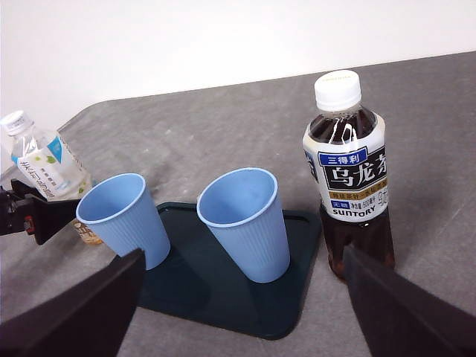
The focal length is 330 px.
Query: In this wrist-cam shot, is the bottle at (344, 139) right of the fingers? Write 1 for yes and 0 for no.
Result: 1
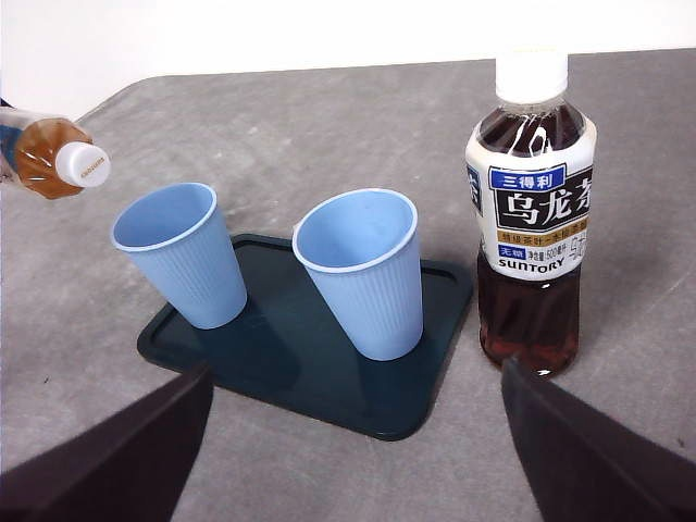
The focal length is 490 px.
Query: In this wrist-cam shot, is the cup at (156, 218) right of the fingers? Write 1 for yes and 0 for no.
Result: 0
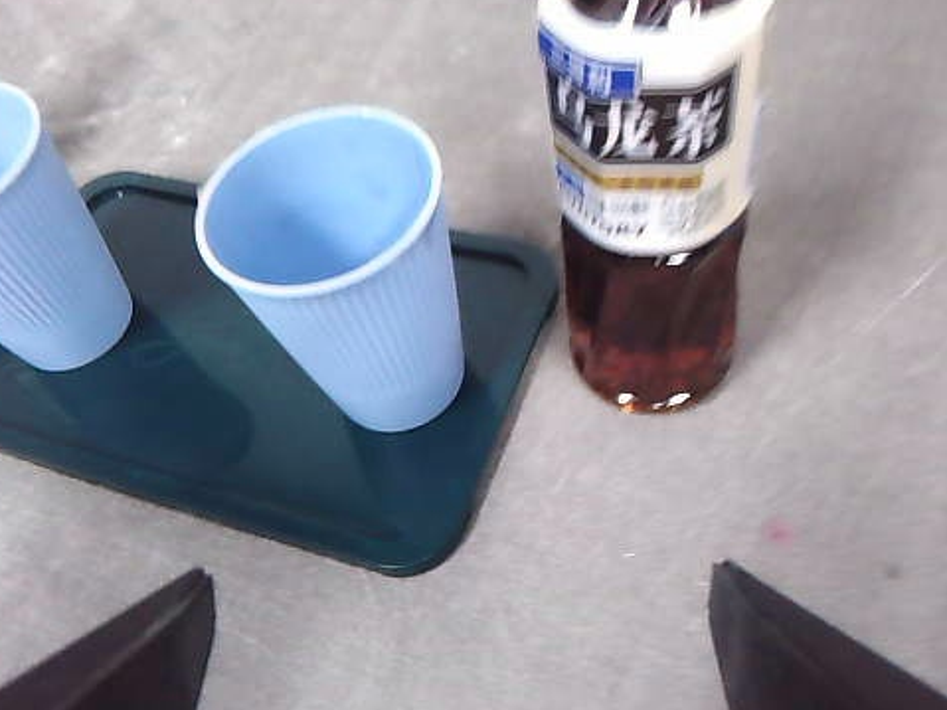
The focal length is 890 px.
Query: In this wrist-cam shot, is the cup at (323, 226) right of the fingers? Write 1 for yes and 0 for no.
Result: 0
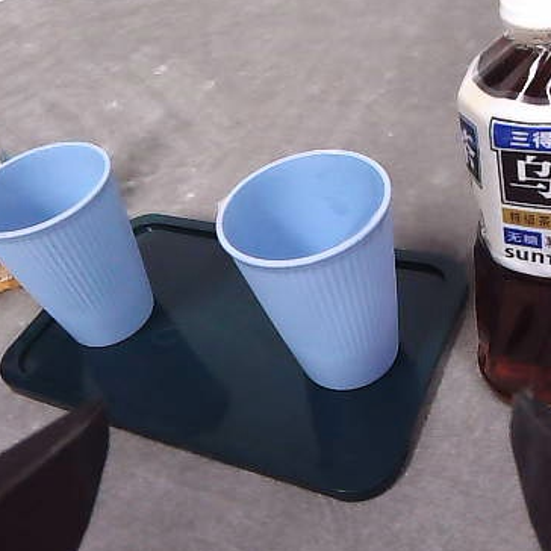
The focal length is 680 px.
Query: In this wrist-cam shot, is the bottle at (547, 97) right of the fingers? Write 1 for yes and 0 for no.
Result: 1
